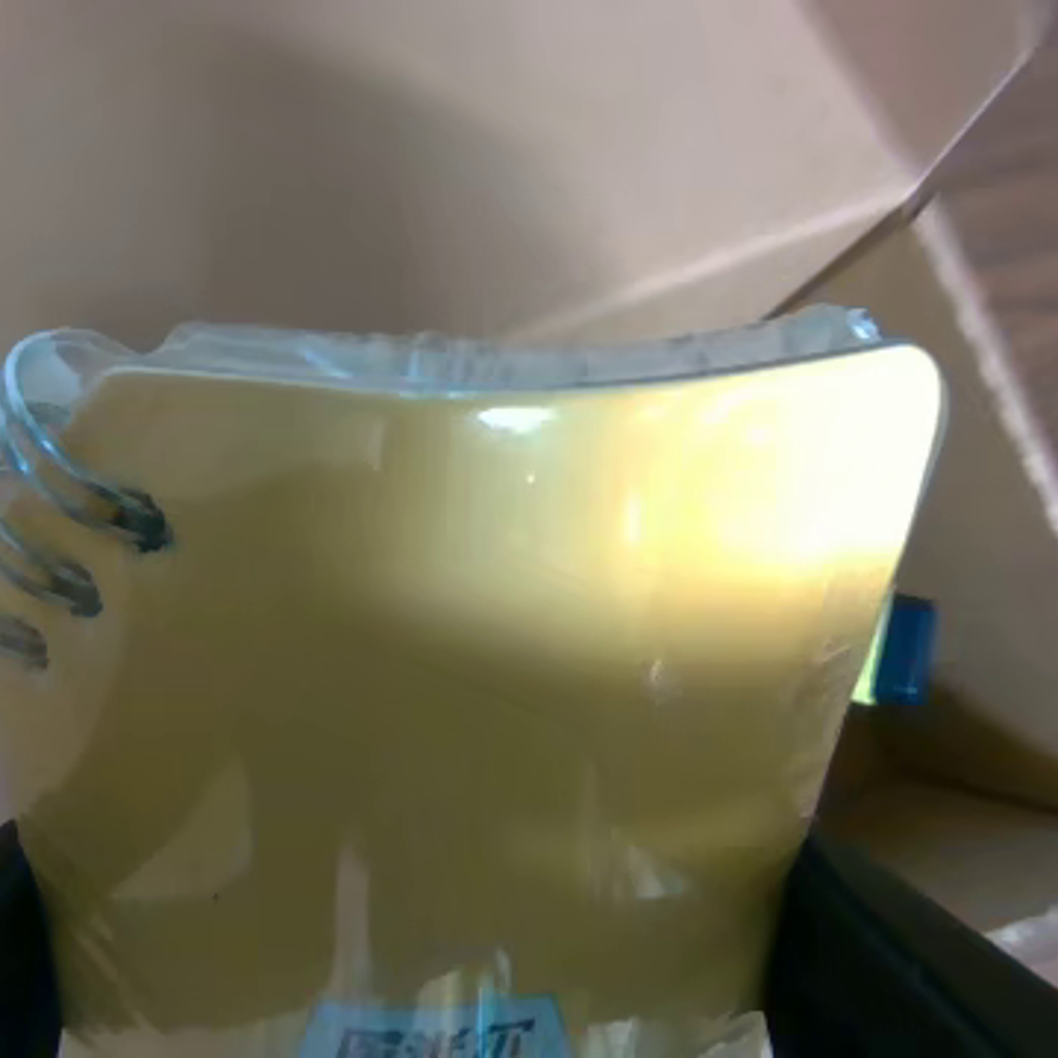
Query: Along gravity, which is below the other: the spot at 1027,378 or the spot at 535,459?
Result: the spot at 1027,378
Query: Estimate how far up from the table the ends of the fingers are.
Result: about 17.0 centimeters
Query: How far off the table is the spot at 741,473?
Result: about 19.5 centimeters
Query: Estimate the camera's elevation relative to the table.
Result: about 26.9 centimeters
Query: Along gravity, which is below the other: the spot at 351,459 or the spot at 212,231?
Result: the spot at 212,231
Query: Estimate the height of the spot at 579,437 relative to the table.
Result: about 19.9 centimeters
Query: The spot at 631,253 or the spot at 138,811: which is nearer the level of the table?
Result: the spot at 631,253
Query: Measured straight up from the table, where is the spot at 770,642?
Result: about 19.0 centimeters
